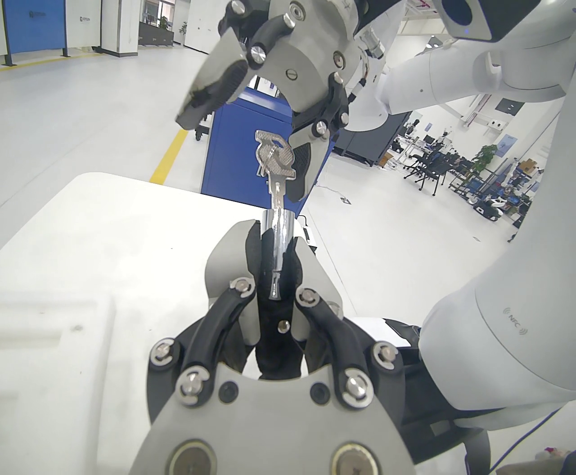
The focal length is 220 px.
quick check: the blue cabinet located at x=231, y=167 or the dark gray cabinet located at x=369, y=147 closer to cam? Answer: The blue cabinet.
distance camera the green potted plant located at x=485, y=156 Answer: 523.6cm.
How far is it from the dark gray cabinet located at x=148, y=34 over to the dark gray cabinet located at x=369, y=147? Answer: 622.8cm.
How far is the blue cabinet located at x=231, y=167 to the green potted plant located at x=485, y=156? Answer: 725.4cm.
